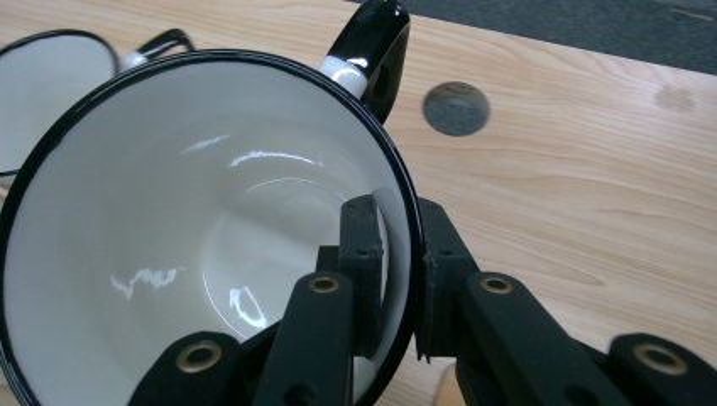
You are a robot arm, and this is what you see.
So how far is the mug seen at column 193, row 235 from point column 246, row 276 in mm?
It's about 24 millimetres.
Give me the range from the camera to point column 492, row 98. (Unit: mm)
It's roughly 273 millimetres from the lens.
I'd like the distance from the camera to the mug seen at column 193, row 235. (Unit: mm)
It's 135 millimetres away.
